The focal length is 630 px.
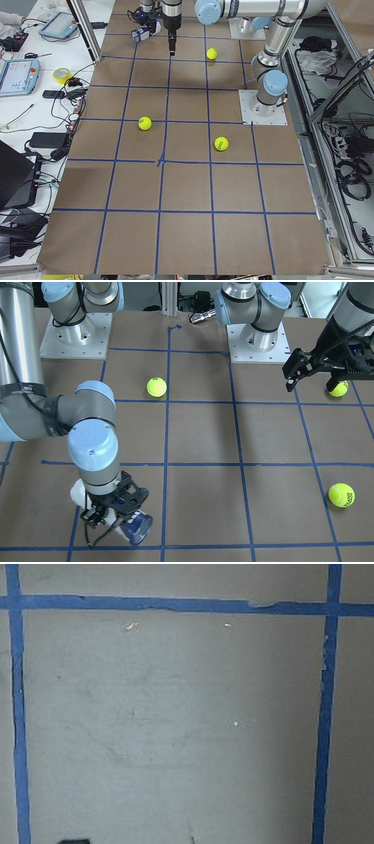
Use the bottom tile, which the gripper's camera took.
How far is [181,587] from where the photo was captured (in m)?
0.469

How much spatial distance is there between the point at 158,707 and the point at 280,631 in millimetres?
111

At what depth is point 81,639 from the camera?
48.3cm

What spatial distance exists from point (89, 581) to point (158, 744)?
13.5 cm

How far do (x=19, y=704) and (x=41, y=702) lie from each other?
0.017 m

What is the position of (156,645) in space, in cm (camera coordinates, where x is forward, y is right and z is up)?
(48.0, -2.3, 4.5)

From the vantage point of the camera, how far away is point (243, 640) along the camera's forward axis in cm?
47.5

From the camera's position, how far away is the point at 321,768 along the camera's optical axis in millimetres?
496

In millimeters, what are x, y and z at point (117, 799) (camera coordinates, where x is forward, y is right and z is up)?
(512, -56, -77)

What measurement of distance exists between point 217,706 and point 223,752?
3.7 cm

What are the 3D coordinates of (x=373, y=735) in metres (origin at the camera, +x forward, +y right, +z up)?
(0.487, 0.147, -0.025)

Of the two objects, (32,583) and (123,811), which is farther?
(123,811)

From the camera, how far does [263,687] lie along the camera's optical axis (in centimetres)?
48.3

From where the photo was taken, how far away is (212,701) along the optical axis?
0.488 meters

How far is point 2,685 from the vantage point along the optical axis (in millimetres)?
496

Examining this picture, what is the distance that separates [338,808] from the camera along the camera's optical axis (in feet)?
1.649

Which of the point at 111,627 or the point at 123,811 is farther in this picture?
the point at 123,811

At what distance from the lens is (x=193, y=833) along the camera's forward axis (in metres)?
0.515

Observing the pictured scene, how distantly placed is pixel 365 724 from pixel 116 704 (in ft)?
0.642
